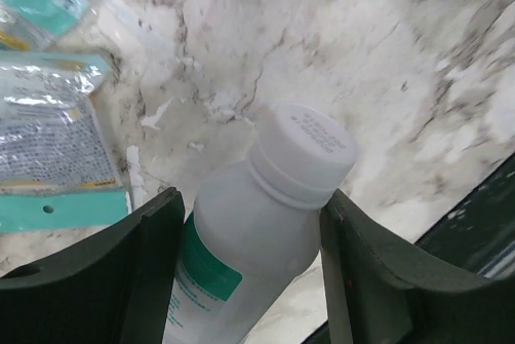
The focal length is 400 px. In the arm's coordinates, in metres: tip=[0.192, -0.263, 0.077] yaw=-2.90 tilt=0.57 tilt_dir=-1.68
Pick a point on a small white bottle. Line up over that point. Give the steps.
Small white bottle: pixel (250, 238)
Spot straight below the gripper: (250, 196)
Error right in the picture ~ -0.006 m
Error up in the picture ~ 0.002 m
Picture right, in the arm's axes = (cos(yaw), sin(yaw)) = (cos(-2.90), sin(-2.90)) = (-0.971, -0.239)
Picture up, in the arm's axes = (-sin(yaw), cos(yaw)) = (0.239, -0.971)
Move = error right * picture right + error up * picture up = -0.006 * (-0.971, -0.239) + 0.002 * (0.239, -0.971) = (0.006, -0.001) m
Goal = tip + move = (0.192, -0.263) + (0.006, -0.001) = (0.198, -0.264) m
Length of the move = sqrt(0.006**2 + (-0.001)**2) = 0.006 m
Already lined up (within 0.02 m)? 0.006 < 0.02, so yes
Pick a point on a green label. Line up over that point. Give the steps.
Green label: pixel (219, 279)
Spot straight below the gripper: (250, 196)
Error right in the picture ~ -0.015 m
Error up in the picture ~ -0.013 m
Picture right, in the arm's axes = (cos(yaw), sin(yaw)) = (cos(-2.90), sin(-2.90)) = (-0.971, -0.239)
Picture up, in the arm's axes = (-sin(yaw), cos(yaw)) = (0.239, -0.971)
Move = error right * picture right + error up * picture up = -0.015 * (-0.971, -0.239) + (-0.013) * (0.239, -0.971) = (0.011, 0.016) m
Goal = tip + move = (0.192, -0.263) + (0.011, 0.016) = (0.203, -0.247) m
Length of the move = sqrt(0.011**2 + 0.016**2) = 0.019 m
Already lined up (within 0.02 m)? 0.019 < 0.02, so yes
